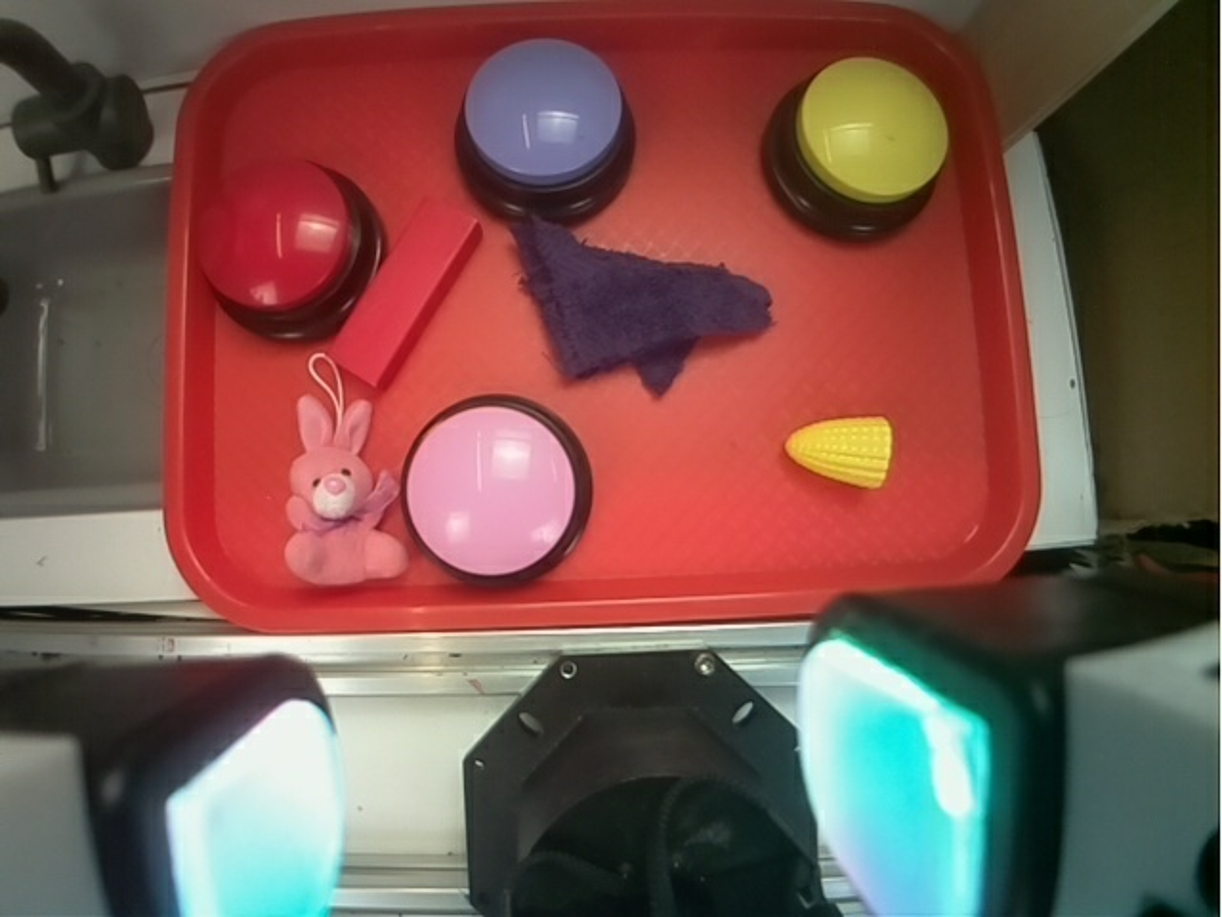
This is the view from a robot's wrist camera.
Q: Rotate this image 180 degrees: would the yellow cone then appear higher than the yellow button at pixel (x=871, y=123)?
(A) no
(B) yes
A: B
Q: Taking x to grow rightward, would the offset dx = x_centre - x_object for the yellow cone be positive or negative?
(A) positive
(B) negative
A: B
